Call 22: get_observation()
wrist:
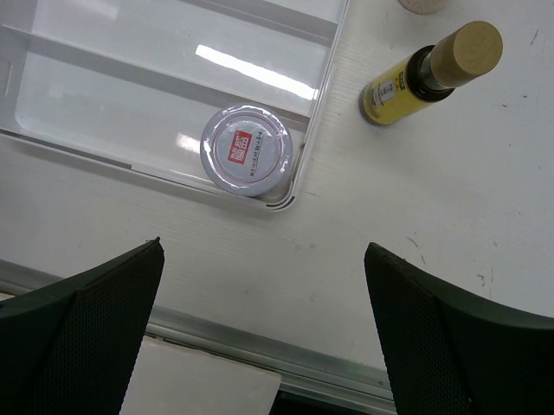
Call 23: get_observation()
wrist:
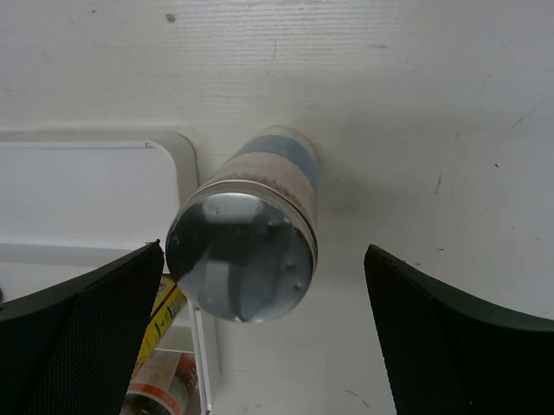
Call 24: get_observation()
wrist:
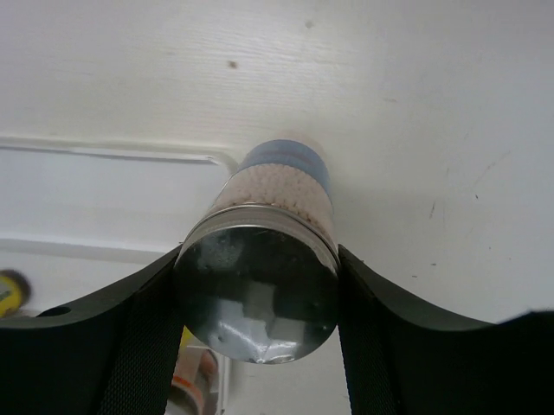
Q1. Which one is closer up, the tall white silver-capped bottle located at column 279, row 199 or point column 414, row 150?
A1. the tall white silver-capped bottle located at column 279, row 199

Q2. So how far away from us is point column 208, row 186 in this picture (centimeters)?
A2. 32.4 centimeters

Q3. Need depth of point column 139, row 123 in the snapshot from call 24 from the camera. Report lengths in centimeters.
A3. 31.7 centimeters

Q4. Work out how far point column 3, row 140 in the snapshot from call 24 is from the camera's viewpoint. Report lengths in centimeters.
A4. 32.3 centimeters

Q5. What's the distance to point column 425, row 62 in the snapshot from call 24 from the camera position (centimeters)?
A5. 29.2 centimeters

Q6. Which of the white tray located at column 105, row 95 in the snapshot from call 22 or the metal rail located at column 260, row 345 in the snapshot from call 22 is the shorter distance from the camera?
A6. the white tray

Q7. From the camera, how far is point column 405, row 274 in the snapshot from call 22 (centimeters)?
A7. 10.6 centimeters

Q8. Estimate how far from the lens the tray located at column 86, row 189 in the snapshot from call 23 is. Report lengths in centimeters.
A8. 28.6 centimeters

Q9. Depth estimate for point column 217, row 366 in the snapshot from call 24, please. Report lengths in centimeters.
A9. 36.1 centimeters

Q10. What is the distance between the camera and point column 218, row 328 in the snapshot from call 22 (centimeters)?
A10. 35.3 centimeters

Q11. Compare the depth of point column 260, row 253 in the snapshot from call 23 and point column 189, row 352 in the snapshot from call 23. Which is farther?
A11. point column 189, row 352 in the snapshot from call 23

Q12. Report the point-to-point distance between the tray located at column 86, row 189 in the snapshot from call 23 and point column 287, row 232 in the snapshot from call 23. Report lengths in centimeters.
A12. 23.6 centimeters

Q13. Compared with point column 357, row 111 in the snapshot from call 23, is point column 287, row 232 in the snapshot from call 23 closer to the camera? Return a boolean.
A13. true

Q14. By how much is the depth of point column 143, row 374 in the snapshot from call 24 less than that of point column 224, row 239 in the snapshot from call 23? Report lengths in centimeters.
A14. 3.1 centimeters

